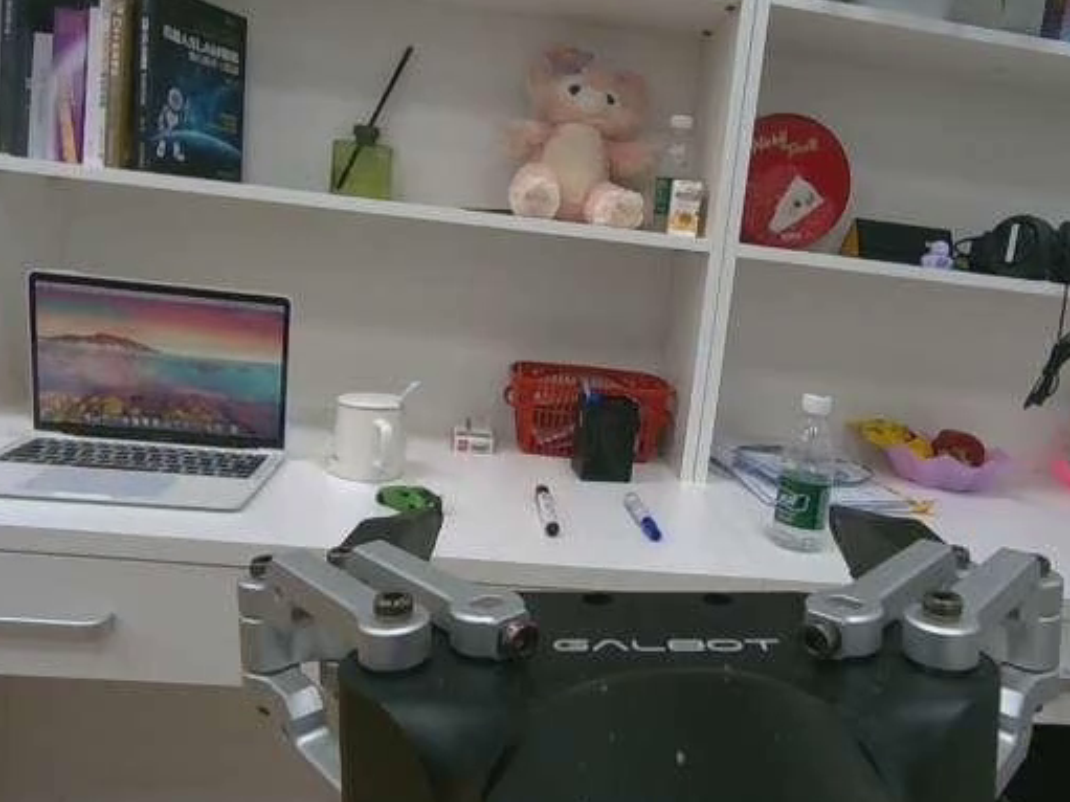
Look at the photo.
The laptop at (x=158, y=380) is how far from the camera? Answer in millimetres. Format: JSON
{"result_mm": 994}
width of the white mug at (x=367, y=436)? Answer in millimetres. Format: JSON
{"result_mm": 82}
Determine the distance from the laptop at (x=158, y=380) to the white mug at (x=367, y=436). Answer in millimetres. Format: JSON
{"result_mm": 269}
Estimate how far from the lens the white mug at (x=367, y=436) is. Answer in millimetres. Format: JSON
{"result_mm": 983}
